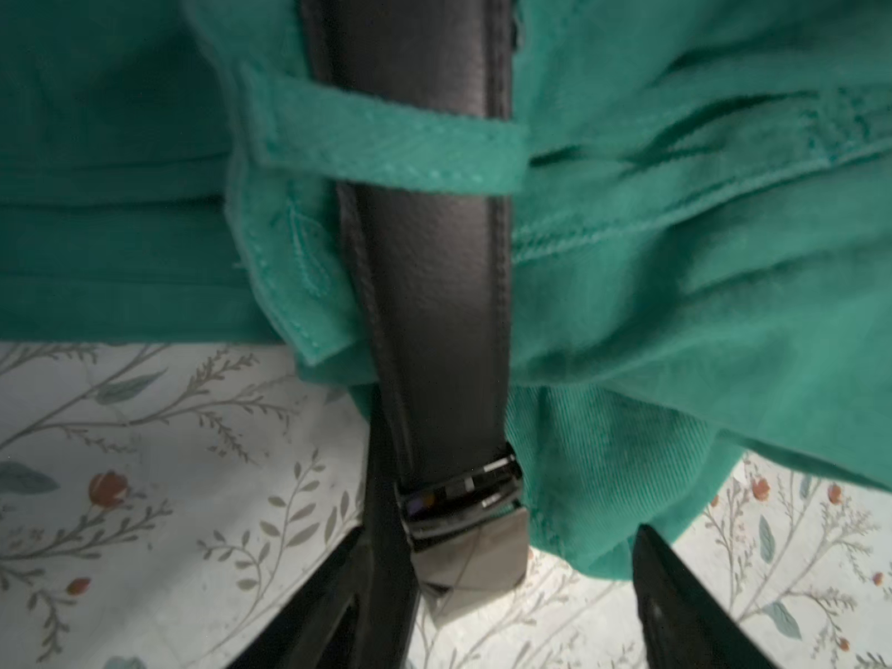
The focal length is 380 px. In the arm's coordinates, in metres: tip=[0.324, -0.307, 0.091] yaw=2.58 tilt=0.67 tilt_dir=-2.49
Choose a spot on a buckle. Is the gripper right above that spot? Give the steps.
Buckle: at (460, 577)
Spot straight below the gripper: (453, 481)
Error right in the image ≈ -0.004 m
Error up in the image ≈ -0.020 m
Image right, in the arm's axes = (cos(yaw), sin(yaw)) = (cos(2.58), sin(2.58)) = (-0.846, 0.533)
Image up, in the arm's axes = (-sin(yaw), cos(yaw)) = (-0.533, -0.846)
Move = error right * image right + error up * image up = -0.004 * (-0.846, 0.533) + (-0.020) * (-0.533, -0.846) = (0.014, 0.015) m
Target = tip + move = (0.324, -0.307) + (0.014, 0.015) = (0.338, -0.292) m
Length of the move = sqrt(0.014^2 + 0.015^2) = 0.021 m
Lined up (within 0.02 m)? 0.021 >= 0.02, so no
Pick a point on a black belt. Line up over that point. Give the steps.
Black belt: at (422, 54)
Spot straight below the gripper: (453, 481)
Error right in the image ≈ -0.025 m
Error up in the image ≈ 0.085 m
Image right, in the arm's axes = (cos(yaw), sin(yaw)) = (cos(2.58), sin(2.58)) = (-0.846, 0.533)
Image up, in the arm's axes = (-sin(yaw), cos(yaw)) = (-0.533, -0.846)
Move = error right * image right + error up * image up = -0.025 * (-0.846, 0.533) + 0.085 * (-0.533, -0.846) = (-0.024, -0.085) m
Target = tip + move = (0.324, -0.307) + (-0.024, -0.085) = (0.300, -0.392) m
Length of the move = sqrt((-0.024)^2 + (-0.085)^2) = 0.088 m
Lined up before moving (within 0.02 m)? 0.088 >= 0.02, so no
